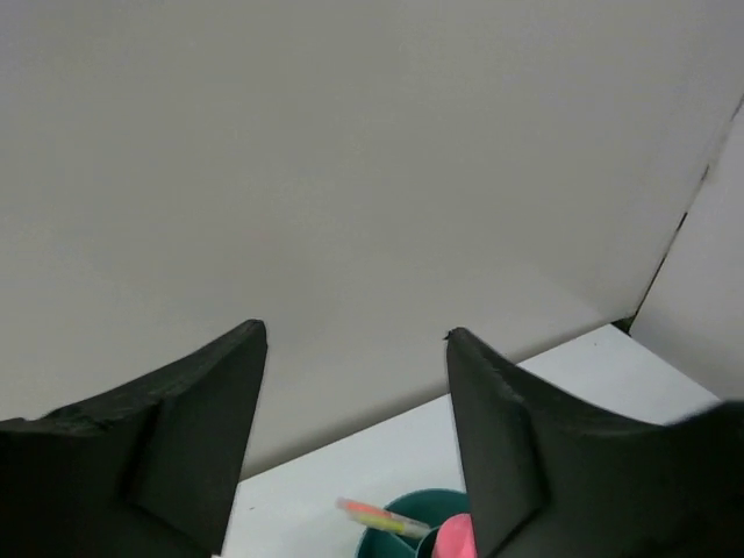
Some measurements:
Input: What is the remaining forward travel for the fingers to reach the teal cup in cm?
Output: 1.9 centimeters
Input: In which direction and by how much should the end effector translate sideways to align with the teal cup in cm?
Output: right: 5.9 centimeters
